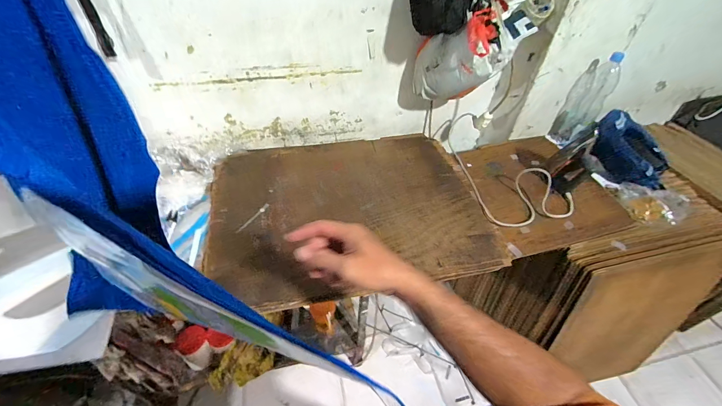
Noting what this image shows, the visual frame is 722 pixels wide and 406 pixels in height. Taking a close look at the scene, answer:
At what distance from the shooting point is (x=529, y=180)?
1.00 metres

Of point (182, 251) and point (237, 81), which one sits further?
point (237, 81)

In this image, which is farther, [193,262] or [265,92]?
[265,92]

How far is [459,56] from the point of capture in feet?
2.92

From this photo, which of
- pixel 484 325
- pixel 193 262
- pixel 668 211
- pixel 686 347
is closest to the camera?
pixel 484 325

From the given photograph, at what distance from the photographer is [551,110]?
119.7cm

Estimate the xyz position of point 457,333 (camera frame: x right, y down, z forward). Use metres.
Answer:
(0.111, 0.150, 0.365)

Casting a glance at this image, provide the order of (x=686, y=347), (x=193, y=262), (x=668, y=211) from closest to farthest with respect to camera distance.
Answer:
(x=193, y=262)
(x=668, y=211)
(x=686, y=347)

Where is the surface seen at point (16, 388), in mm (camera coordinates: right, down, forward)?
(-1130, 610, 1044)

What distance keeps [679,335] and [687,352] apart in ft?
0.33

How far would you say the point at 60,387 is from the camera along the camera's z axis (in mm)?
1141

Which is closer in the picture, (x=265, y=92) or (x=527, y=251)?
(x=527, y=251)

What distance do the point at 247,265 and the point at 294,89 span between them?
24.45 inches

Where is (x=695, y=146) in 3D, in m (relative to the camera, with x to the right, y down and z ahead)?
(1.259, -0.213, 1.196)

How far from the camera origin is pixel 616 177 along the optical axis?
1065mm

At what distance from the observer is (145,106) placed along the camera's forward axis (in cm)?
103.1

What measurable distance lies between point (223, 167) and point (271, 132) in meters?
0.22

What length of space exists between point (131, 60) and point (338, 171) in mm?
678

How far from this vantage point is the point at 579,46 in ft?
3.30

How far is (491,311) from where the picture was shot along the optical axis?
1.29 metres

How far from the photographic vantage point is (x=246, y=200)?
97.2cm

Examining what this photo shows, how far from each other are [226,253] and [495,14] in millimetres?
946

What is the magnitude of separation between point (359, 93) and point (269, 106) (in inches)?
12.74
